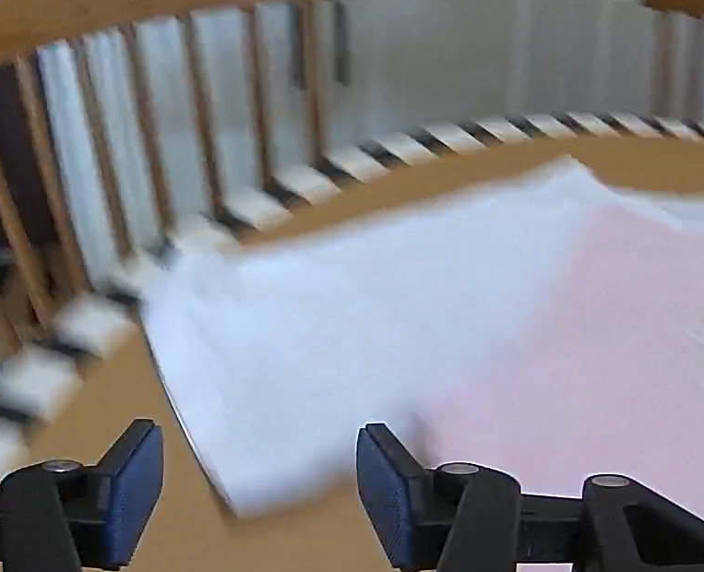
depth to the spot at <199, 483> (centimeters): 24.6
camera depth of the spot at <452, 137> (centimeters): 50.7
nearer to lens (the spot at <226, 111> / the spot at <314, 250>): spot at <314, 250>
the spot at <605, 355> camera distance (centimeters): 30.5
